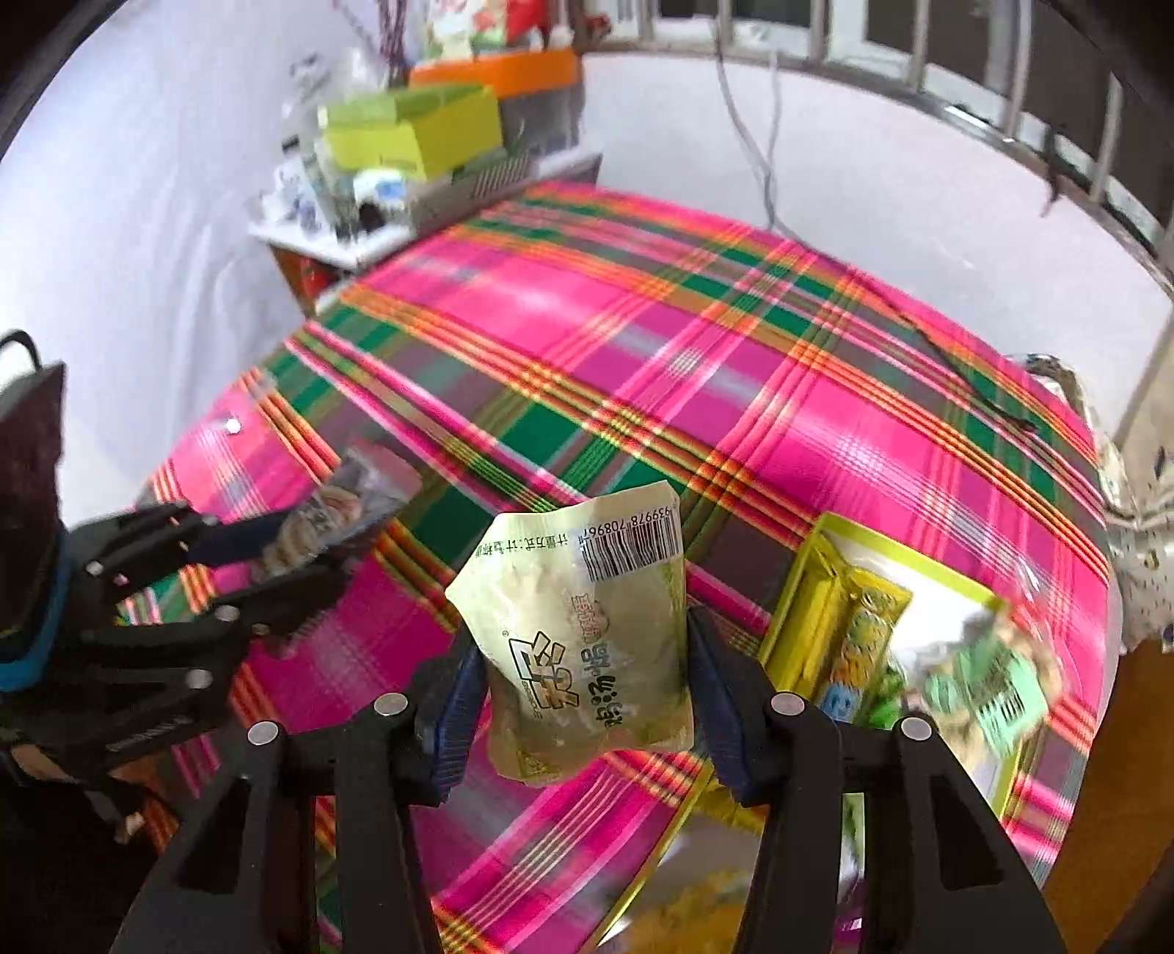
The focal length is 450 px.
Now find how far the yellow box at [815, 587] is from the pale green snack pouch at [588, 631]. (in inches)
5.2
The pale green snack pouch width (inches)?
1.9
